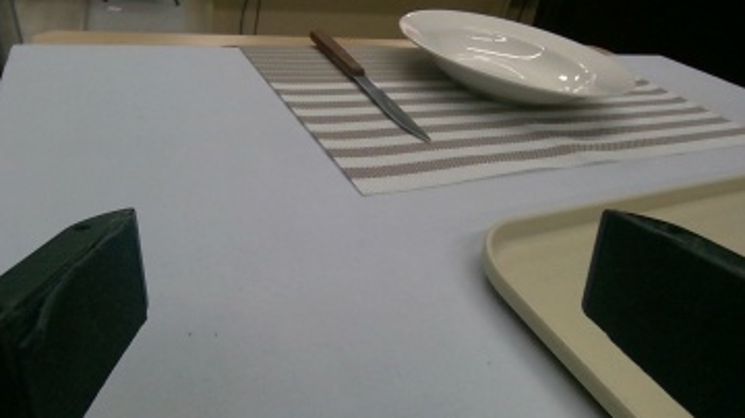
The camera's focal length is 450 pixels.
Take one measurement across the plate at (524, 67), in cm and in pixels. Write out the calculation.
Real size ≈ 18.9 cm
Edge pixels: (403, 32), (624, 93)
Size in pixels = √((624 - 403)² + (93 - 32)²) = 229 px
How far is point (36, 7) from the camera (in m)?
2.369
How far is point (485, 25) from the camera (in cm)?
48.4
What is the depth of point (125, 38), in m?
0.437
